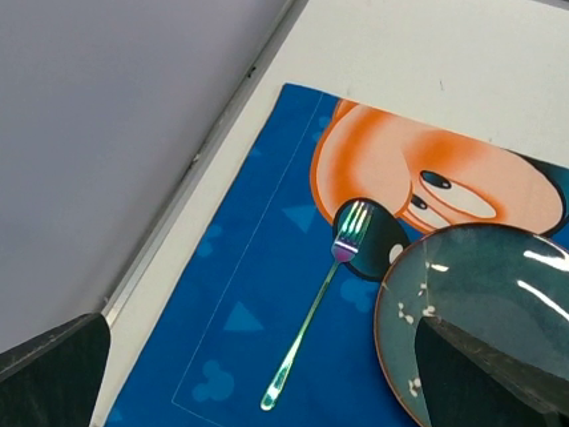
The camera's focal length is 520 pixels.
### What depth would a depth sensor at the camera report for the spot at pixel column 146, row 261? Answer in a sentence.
It's roughly 50.1 cm from the lens.

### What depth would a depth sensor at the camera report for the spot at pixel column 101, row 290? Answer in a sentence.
It's roughly 50.0 cm from the lens.

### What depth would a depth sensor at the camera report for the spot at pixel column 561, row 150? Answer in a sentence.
It's roughly 55.6 cm from the lens.

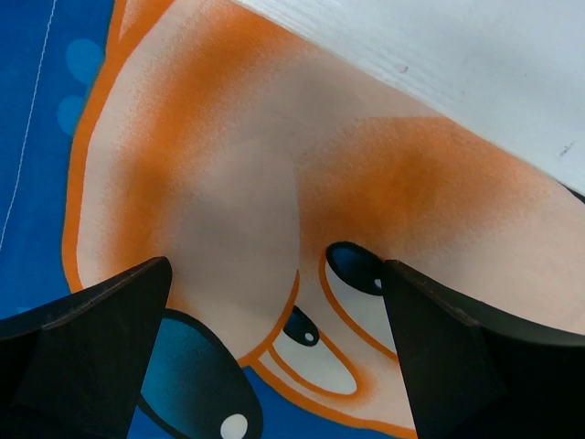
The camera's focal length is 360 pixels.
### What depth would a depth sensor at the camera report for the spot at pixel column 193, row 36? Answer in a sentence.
It's roughly 12.6 cm from the lens.

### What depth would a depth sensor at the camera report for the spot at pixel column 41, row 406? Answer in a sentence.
It's roughly 7.3 cm from the lens.

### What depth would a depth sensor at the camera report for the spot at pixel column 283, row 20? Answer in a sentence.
It's roughly 12.3 cm from the lens.

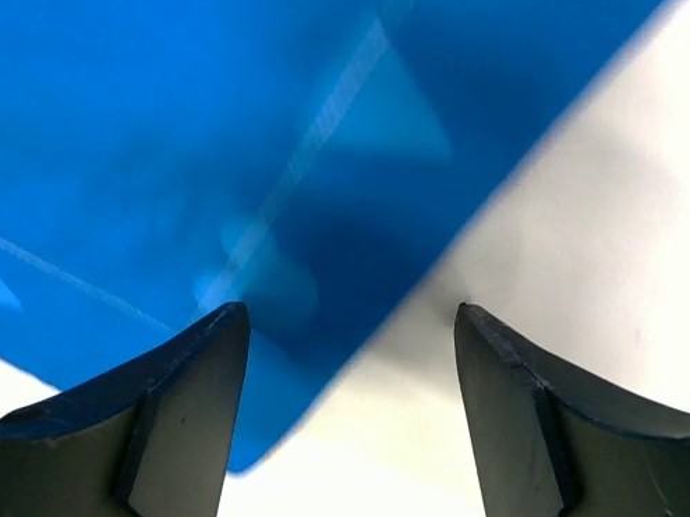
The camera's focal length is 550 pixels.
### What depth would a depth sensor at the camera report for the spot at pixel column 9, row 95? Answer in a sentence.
It's roughly 13.0 cm from the lens.

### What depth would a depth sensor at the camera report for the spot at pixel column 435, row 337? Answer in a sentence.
It's roughly 15.2 cm from the lens.

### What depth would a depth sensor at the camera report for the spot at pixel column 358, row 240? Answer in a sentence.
It's roughly 13.9 cm from the lens.

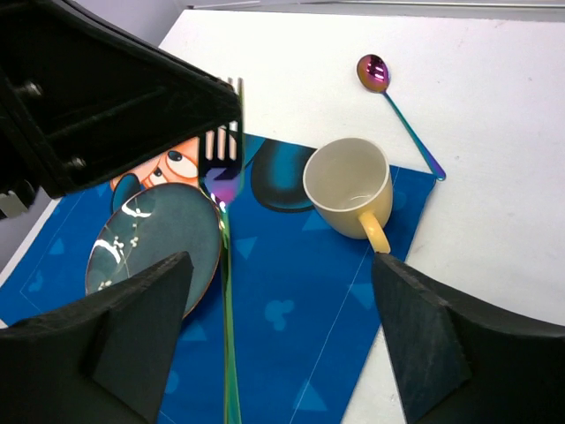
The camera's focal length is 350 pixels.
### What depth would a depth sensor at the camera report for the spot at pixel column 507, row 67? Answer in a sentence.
It's roughly 42.0 cm from the lens.

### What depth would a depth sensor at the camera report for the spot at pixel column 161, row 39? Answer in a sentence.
It's roughly 76.5 cm from the lens.

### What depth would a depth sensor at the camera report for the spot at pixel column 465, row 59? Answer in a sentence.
It's roughly 44.6 cm from the lens.

